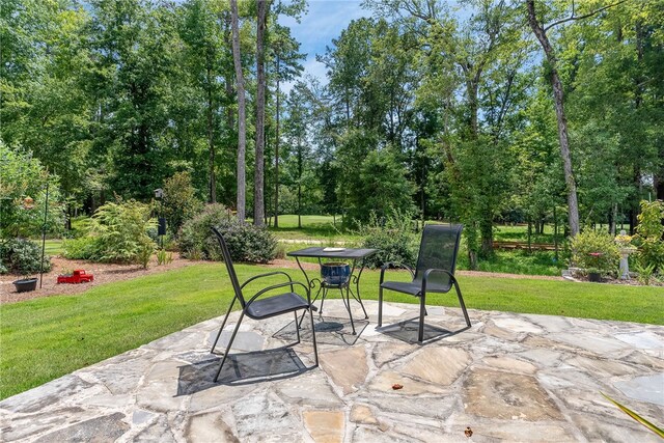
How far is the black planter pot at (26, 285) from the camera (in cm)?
568.8
